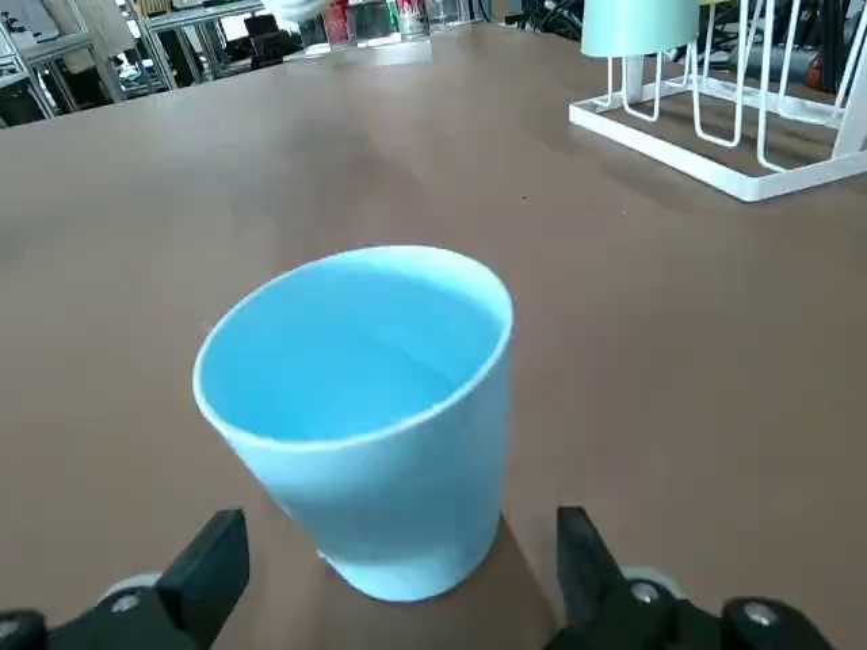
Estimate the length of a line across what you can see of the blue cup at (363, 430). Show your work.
Actual size ≈ 7.1 cm
Edges: (278, 502), (511, 307)
Apparent size = sqrt((511 - 278)^2 + (502 - 307)^2) = 304 px
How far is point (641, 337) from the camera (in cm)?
23.3
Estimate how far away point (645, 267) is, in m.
0.277
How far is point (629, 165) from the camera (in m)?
0.386
